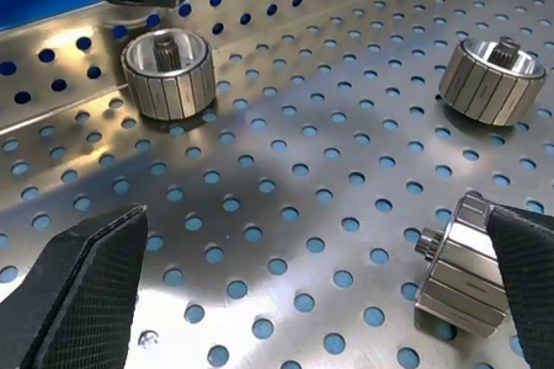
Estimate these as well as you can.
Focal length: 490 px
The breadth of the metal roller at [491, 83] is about 38 mm.
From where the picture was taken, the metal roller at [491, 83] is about 201 mm away.
